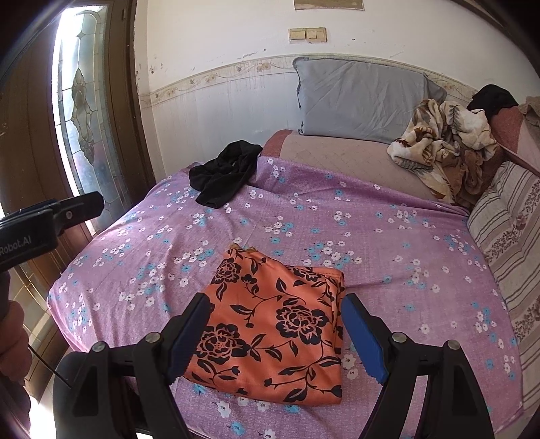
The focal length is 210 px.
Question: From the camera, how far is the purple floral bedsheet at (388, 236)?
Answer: approx. 514 mm

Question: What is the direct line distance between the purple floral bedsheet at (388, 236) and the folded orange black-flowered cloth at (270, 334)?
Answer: approx. 429 mm

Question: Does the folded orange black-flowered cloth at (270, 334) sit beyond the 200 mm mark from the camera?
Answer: yes

